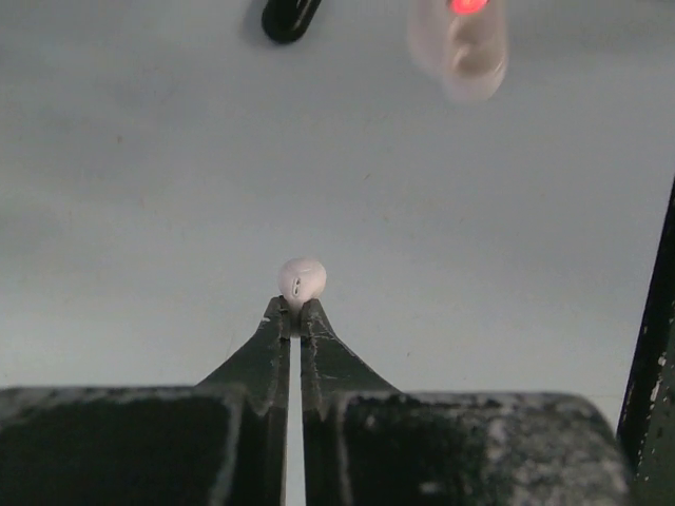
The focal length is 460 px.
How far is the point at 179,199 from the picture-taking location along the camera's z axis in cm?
37.1

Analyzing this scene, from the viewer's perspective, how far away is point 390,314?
36.9 cm

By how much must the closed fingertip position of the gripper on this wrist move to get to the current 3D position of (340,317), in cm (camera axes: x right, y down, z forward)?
(1.4, 3.3, 21.8)

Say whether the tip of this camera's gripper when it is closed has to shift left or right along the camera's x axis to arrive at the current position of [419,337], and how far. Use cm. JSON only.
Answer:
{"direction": "right", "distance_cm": 7.7}

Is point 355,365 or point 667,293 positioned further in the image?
point 667,293

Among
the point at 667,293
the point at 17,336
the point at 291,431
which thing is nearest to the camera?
the point at 291,431

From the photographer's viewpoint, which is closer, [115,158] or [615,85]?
[115,158]

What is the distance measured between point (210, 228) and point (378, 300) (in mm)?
150

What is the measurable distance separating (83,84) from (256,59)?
0.501ft

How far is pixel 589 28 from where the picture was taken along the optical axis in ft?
1.326

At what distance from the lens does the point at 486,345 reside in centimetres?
37.0

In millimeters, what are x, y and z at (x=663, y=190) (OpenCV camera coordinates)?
(267, -52, 391)

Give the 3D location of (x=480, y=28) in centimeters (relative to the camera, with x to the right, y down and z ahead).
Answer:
(5.7, -9.0, 18.7)

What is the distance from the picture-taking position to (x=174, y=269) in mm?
364

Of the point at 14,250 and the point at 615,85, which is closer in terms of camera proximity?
the point at 14,250

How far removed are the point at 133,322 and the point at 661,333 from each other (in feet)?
1.389

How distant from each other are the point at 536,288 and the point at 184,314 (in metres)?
0.286

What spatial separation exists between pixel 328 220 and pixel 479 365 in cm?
16.6

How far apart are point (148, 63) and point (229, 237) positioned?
171 mm

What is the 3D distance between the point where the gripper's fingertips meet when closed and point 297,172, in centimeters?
24.6

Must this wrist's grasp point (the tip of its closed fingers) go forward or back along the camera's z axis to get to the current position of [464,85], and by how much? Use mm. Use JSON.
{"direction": "forward", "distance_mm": 37}

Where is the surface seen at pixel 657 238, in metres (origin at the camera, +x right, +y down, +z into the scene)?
(0.259, -0.012, 0.386)

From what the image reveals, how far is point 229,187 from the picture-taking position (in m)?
0.374

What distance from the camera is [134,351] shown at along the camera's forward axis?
0.356m

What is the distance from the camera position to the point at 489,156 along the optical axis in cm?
38.7

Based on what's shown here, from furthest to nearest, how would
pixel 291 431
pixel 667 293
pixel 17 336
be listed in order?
1. pixel 667 293
2. pixel 17 336
3. pixel 291 431

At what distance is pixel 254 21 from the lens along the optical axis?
1.283 ft
